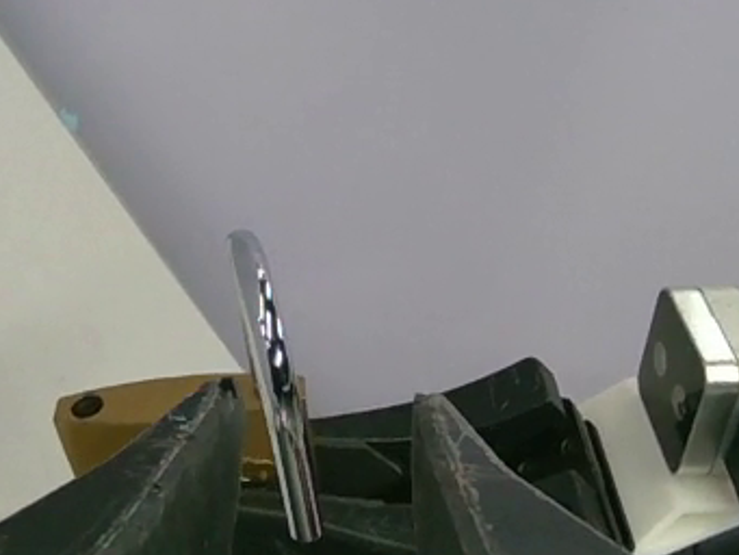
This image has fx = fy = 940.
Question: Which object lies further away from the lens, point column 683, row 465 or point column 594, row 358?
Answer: point column 594, row 358

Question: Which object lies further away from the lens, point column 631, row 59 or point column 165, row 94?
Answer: point column 165, row 94

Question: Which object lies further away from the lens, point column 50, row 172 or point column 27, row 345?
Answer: point column 50, row 172

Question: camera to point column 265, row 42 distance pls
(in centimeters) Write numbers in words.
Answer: eighty-one centimetres

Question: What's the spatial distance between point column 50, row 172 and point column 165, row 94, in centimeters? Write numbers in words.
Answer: thirteen centimetres

